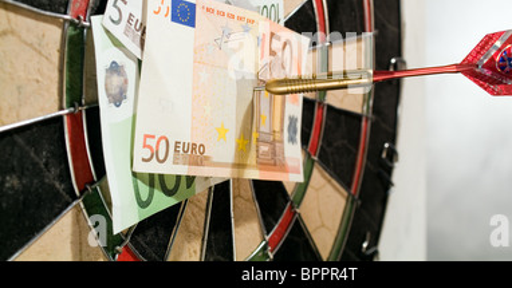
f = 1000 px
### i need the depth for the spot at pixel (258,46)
466 mm

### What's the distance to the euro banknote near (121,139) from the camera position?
392 mm

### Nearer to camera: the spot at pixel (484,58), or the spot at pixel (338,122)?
The spot at pixel (484,58)

